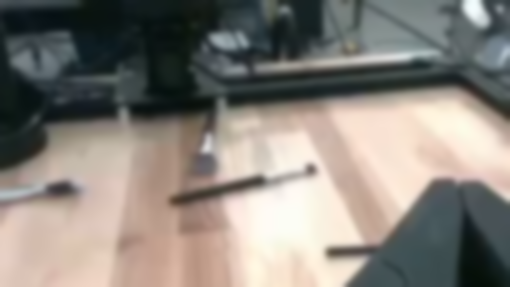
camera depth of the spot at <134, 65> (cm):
84.4
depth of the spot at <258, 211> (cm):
52.0
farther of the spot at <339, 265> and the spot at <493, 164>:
spot at <493, 164>
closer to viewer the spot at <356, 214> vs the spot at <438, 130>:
spot at <356, 214>
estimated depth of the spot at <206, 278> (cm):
44.1
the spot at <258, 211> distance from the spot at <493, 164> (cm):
22.9
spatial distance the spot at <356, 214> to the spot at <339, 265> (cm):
7.2
